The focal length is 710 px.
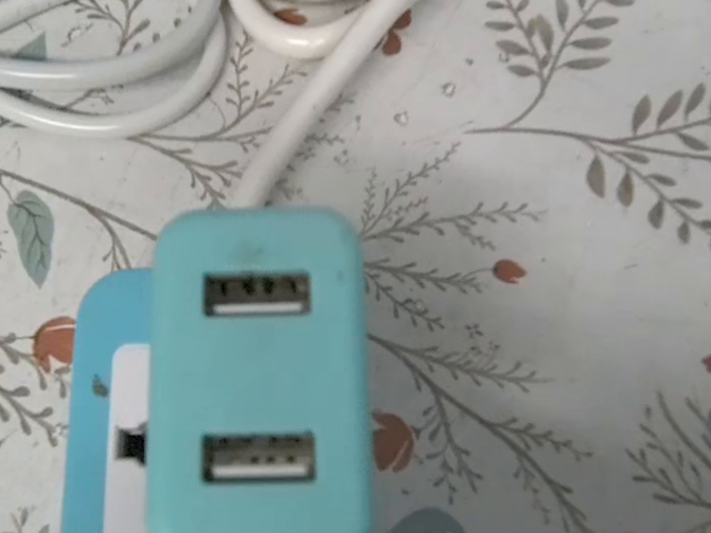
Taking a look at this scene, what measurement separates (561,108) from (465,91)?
24 millimetres

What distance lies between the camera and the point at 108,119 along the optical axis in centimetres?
17.2

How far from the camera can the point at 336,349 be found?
8.2cm

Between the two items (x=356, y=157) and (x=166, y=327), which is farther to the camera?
(x=356, y=157)

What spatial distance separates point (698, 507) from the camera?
0.155m

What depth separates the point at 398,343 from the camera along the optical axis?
0.163 meters

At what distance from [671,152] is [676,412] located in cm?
6.1

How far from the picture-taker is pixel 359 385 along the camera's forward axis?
0.266ft

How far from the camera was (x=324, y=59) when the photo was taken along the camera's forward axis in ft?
0.620

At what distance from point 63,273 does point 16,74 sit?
4.3 cm

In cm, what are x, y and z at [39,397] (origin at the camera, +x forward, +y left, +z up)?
(15.0, 7.1, -2.8)

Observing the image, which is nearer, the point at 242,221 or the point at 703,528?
the point at 242,221

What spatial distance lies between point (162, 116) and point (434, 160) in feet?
0.220

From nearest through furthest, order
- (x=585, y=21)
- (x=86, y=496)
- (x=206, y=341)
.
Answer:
1. (x=206, y=341)
2. (x=86, y=496)
3. (x=585, y=21)

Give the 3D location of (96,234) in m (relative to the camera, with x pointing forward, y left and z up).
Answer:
(0.166, 0.063, 0.007)

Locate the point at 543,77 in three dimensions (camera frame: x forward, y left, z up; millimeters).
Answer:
(192, -45, 43)

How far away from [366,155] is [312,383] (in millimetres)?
106

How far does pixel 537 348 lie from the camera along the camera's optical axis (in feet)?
0.542

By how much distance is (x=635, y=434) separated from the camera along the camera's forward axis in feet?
0.525

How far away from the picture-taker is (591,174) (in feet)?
0.599

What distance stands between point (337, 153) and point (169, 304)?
0.103m

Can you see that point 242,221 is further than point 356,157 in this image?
No

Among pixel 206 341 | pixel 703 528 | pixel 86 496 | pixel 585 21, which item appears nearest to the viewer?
pixel 206 341
